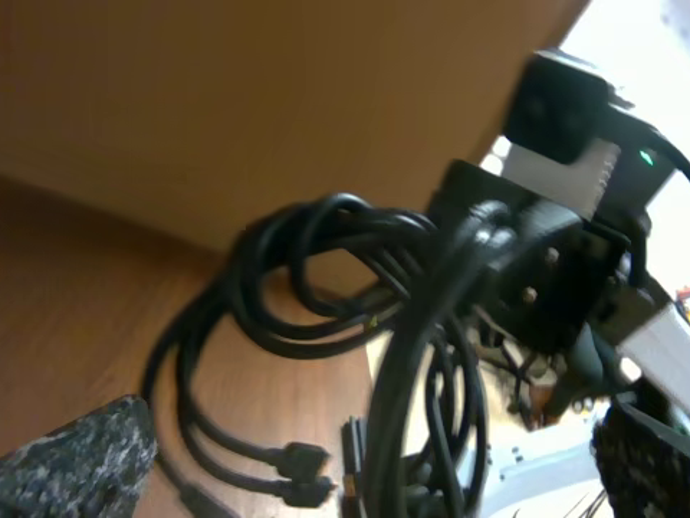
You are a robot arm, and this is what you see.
### what is distance of point 338,402 to the camera
Report lengths in cm.
73 centimeters

### Camera-wise, point 20,110 or point 42,420, which is closer?
Point 42,420

### So how far away from us is point 400,137 in this picture (cm)?
83 centimeters

### I want to know how far point 42,420 is from point 687,123. Report lengths in cm.
321 centimeters

### How far is point 322,22 located from point 20,110 (cm)?
52 centimeters

### depth check: point 322,22 vs point 687,123, which is farther
Point 687,123

